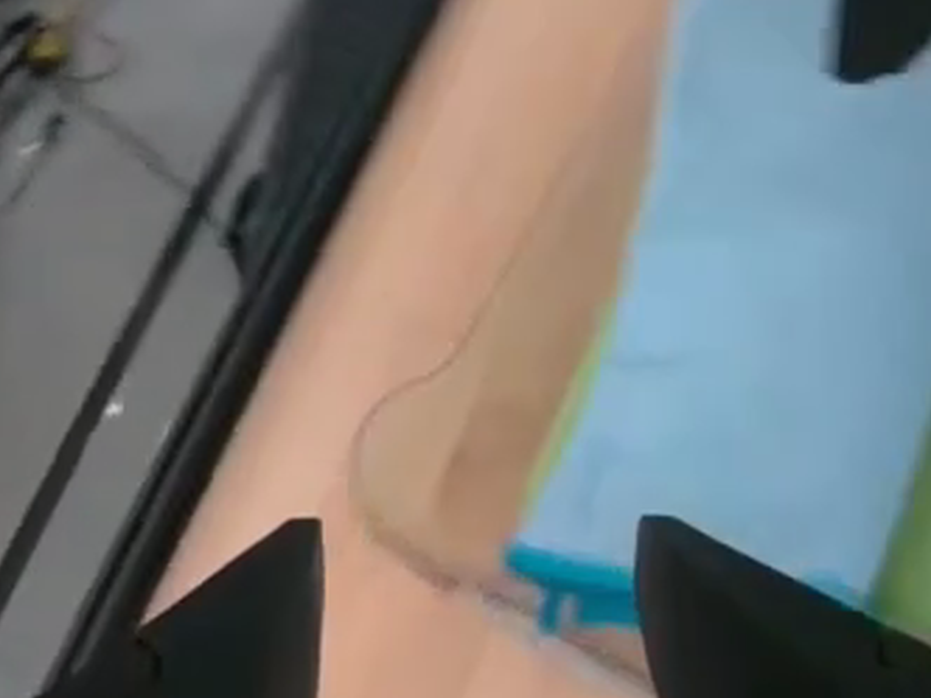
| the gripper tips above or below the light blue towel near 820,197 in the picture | below |
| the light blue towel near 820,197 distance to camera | 10.2 inches |
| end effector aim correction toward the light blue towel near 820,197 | right 4.3 inches, up 0.9 inches |
